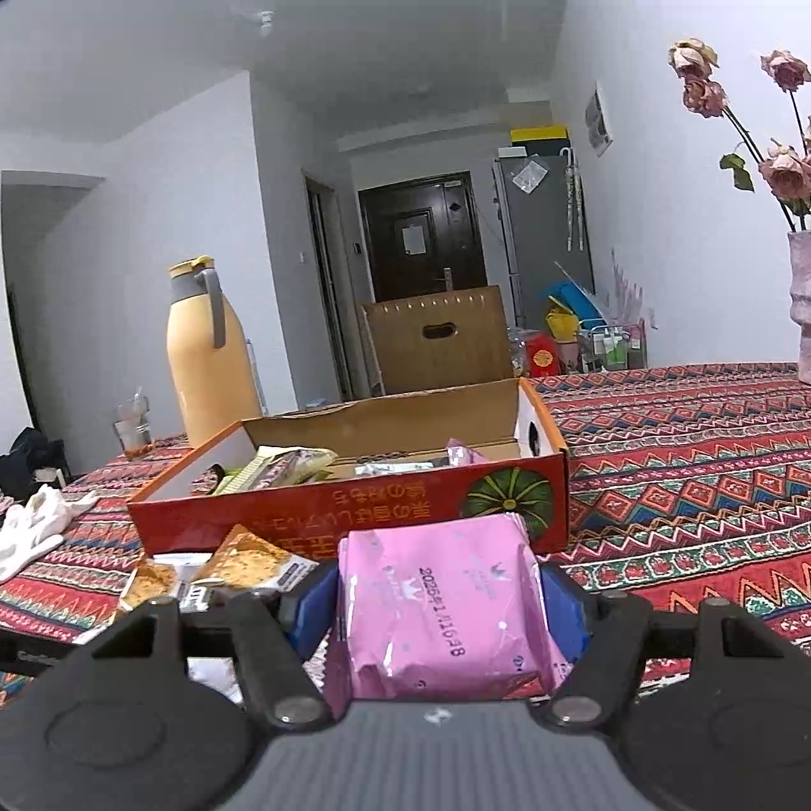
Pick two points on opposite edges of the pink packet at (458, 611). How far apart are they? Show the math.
Actual size: about 5.3 cm
Opposite edges: (337, 626), (542, 601)
Size in pixels = sqrt((542 - 337)^2 + (626 - 601)^2) = 207 px
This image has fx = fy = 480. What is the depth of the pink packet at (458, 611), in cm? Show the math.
Distance = focal length * actual size / size in pixels = 480 * 5.3 / 207 = 12.3 cm
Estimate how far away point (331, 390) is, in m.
3.521
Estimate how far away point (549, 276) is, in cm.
288.2
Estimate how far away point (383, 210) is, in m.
4.414
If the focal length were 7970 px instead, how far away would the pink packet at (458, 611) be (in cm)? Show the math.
Distance = focal length * actual size / size in pixels = 7970 * 5.3 / 207 = 204.1 cm
